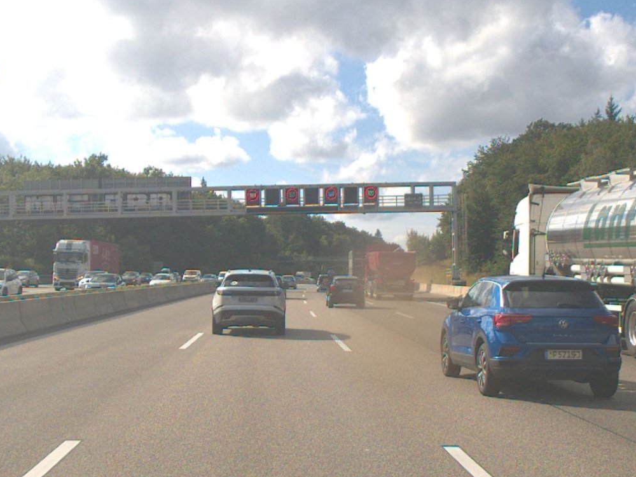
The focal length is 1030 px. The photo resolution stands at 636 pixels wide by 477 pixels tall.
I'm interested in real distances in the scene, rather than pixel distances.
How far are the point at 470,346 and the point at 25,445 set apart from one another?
7.29 meters

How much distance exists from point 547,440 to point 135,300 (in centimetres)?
3726

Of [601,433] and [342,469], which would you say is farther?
[601,433]

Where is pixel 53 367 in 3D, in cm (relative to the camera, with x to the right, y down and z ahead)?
(-435, 202, 1669)

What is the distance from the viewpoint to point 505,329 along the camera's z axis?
40.4 ft

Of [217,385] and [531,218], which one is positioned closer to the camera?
[217,385]

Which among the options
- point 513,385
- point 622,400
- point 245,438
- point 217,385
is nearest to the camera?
point 245,438

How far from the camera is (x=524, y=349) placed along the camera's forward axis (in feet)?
39.4

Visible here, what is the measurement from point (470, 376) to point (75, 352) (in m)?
8.69

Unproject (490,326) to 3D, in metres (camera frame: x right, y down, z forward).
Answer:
(2.28, 1.12, 13.67)

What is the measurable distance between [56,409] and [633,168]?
13.7 metres

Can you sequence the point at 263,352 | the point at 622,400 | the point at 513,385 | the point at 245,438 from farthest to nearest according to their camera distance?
1. the point at 263,352
2. the point at 622,400
3. the point at 513,385
4. the point at 245,438

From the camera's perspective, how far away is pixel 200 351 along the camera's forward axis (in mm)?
20679

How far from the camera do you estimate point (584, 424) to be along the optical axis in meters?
10.9

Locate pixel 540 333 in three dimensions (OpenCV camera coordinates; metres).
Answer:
(2.57, 1.05, 11.95)

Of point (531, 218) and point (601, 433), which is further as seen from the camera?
point (531, 218)

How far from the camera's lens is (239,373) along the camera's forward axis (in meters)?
16.3

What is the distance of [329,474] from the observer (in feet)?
26.3

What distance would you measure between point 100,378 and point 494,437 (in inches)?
282

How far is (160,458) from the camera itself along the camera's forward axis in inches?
339

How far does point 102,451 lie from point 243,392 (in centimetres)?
473

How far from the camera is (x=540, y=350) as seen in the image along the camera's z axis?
38.9ft

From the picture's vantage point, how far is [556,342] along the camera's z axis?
11.9 m
